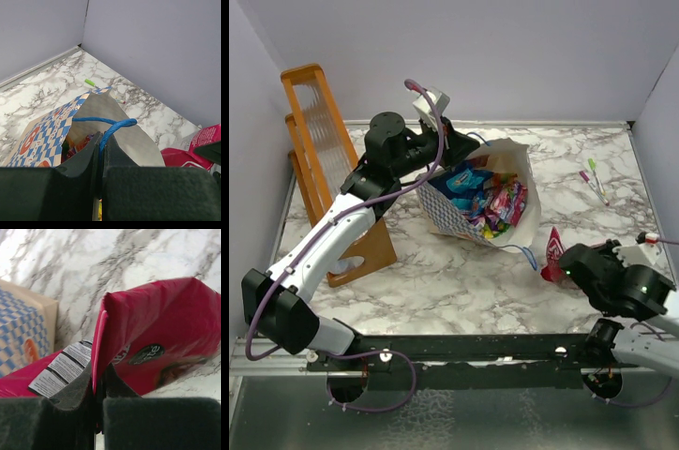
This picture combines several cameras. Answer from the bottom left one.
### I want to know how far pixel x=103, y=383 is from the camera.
about 97 millimetres

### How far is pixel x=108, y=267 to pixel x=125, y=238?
about 57 millimetres

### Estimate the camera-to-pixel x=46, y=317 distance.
about 380 millimetres

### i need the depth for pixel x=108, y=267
about 367 millimetres

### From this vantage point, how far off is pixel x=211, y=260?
about 274 millimetres

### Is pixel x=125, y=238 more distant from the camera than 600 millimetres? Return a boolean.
false

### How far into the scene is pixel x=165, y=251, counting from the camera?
about 309 millimetres

